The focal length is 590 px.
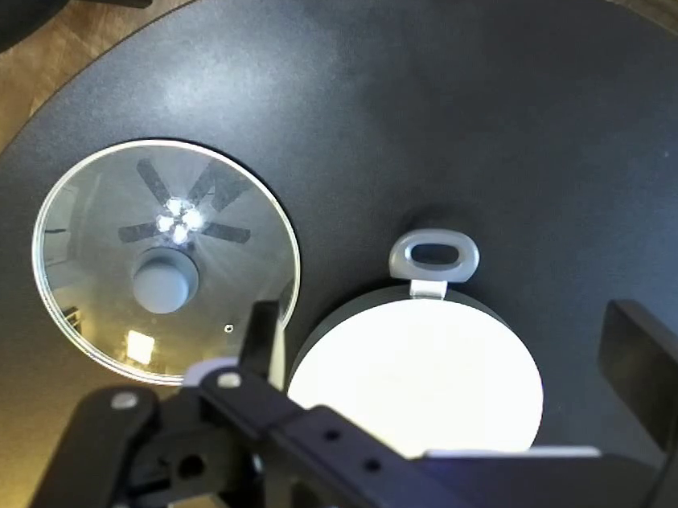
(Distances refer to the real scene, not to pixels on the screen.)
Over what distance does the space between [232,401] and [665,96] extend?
0.577 metres

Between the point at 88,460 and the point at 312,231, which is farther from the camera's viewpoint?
the point at 312,231

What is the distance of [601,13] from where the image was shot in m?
0.533

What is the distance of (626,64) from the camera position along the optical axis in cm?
54.6

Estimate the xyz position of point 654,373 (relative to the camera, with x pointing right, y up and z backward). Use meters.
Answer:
(0.072, -0.027, -0.135)

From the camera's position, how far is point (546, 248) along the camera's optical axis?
1.965 ft

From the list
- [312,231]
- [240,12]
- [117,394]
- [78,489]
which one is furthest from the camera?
[312,231]

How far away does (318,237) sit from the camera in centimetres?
59.3

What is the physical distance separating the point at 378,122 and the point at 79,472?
0.500 m

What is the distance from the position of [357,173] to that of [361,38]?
0.122 meters

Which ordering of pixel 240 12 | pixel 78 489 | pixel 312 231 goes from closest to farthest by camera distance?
pixel 78 489 → pixel 240 12 → pixel 312 231

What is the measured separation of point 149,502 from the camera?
10.9cm

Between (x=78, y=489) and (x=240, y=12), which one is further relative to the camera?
(x=240, y=12)

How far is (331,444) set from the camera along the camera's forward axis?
90 mm

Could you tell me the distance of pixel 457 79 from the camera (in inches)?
21.55

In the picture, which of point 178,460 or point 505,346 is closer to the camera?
point 178,460

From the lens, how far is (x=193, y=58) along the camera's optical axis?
0.537 m

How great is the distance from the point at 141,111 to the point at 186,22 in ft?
0.298

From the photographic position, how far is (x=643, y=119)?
56.1cm

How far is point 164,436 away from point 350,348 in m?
0.473

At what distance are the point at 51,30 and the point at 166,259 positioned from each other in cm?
89.2

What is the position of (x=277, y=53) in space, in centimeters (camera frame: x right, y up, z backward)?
(-5.6, 18.1, -53.7)

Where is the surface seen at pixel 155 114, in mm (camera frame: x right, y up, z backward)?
(-171, 130, -552)
